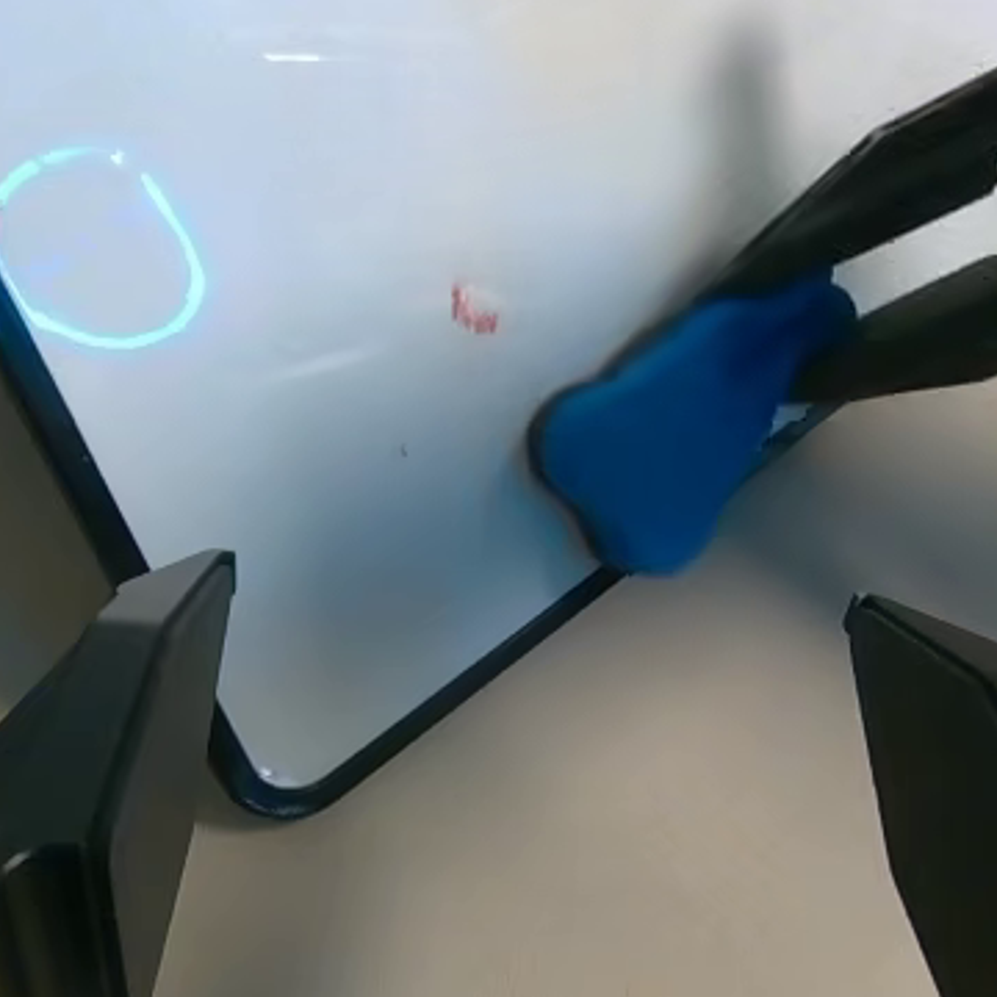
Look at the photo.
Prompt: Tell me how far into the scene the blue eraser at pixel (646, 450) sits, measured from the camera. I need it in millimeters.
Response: 218 mm

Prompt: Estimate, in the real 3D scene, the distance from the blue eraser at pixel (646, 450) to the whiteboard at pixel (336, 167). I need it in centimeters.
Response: 8.2 cm

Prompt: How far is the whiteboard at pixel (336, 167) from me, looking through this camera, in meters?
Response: 0.177 m

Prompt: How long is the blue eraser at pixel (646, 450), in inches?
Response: 2.3 in

